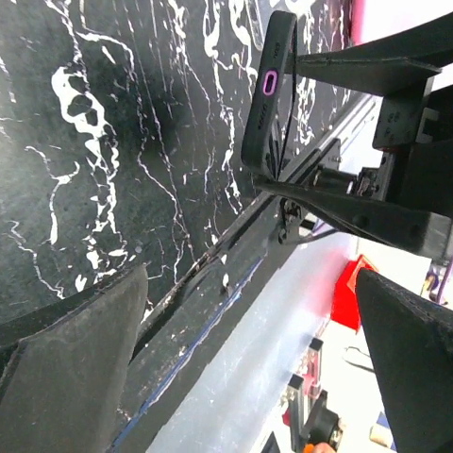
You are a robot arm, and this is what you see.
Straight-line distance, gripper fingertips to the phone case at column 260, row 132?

6.4 cm

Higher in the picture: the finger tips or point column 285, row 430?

the finger tips

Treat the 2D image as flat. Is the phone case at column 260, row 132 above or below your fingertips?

above

